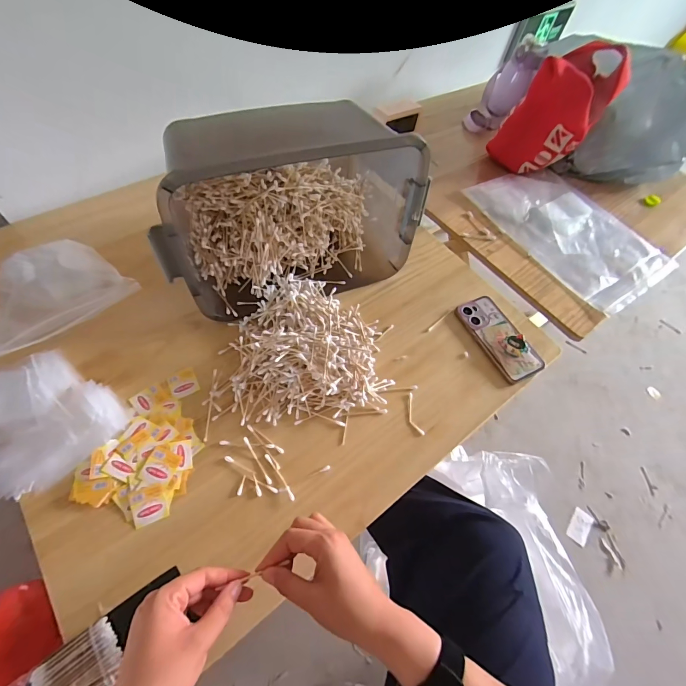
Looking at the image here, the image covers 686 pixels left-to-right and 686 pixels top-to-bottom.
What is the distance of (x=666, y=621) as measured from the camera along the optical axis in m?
0.925

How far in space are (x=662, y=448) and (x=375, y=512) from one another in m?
1.255

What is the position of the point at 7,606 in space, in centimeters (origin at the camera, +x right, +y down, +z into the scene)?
(-65.1, 51.2, 70.1)

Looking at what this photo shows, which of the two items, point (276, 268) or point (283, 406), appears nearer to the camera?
point (283, 406)

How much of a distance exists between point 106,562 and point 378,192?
687 millimetres

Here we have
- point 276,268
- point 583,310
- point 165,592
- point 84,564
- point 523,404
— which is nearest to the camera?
point 165,592

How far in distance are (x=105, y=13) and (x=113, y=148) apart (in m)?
0.211

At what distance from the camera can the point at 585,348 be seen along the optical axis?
1410 mm

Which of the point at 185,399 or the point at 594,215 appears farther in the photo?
the point at 594,215

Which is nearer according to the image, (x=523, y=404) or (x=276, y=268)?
(x=276, y=268)

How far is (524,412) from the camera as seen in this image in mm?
1158

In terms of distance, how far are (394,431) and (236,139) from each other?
47.8 centimetres

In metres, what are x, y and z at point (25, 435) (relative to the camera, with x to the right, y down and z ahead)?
(-0.407, 0.119, 0.463)

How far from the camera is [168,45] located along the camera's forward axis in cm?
69.5

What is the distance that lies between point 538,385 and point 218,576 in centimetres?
112.4

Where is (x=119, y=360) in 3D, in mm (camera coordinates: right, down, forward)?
(-347, 27, 560)

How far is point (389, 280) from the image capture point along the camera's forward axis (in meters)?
0.670

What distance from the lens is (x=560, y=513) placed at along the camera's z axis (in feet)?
3.383

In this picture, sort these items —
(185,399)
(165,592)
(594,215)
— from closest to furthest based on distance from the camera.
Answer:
(165,592), (185,399), (594,215)

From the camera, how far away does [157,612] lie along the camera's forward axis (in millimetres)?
299

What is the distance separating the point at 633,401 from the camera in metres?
1.297

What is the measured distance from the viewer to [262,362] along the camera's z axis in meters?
0.543

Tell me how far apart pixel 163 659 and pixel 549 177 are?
112.7cm
